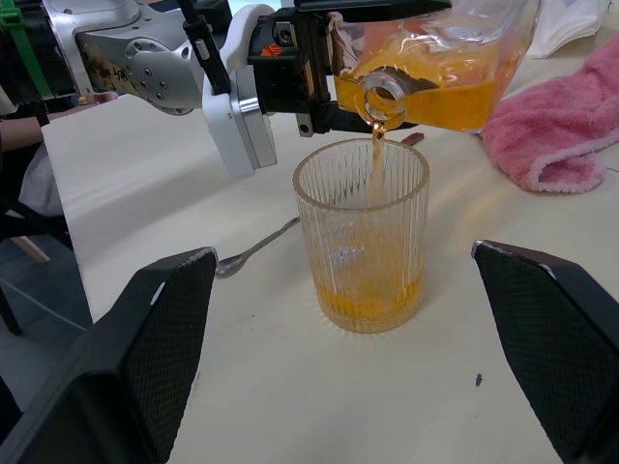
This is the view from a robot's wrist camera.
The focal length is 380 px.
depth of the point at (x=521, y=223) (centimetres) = 27.8
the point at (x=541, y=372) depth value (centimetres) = 7.6
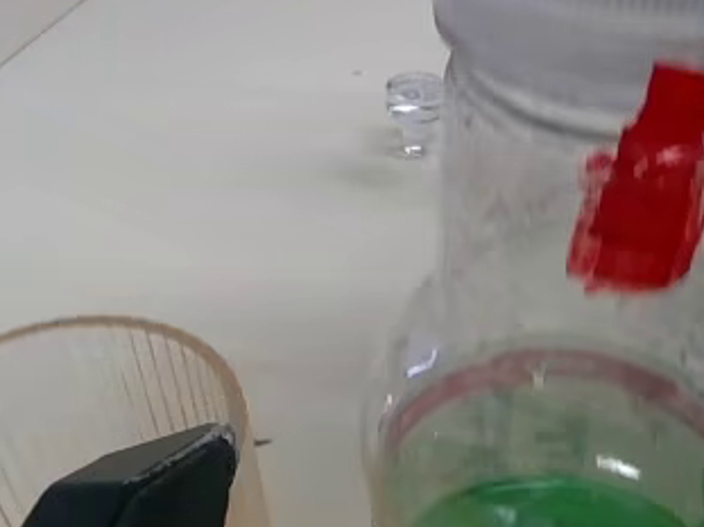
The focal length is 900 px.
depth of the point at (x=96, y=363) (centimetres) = 19.4
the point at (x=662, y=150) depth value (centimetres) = 7.8
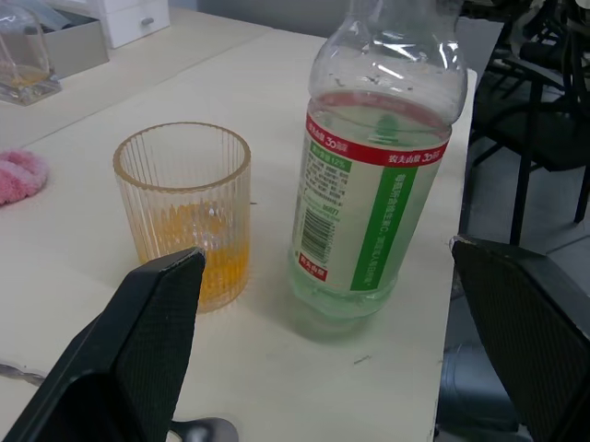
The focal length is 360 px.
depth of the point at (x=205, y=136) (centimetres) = 21.5
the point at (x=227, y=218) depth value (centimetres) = 18.6
